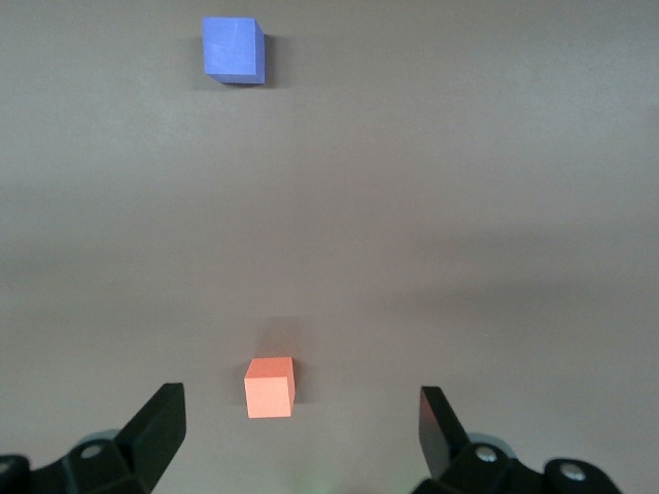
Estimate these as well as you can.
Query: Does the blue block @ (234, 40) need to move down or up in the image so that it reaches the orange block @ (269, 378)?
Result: Down.
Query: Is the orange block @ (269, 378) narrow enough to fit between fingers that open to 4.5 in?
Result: Yes.
